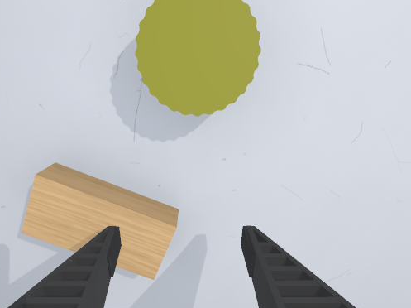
Q: Which is closer to the gripper's fingertips, the block or the cap? Reply in plain English.
A: Go with the block.
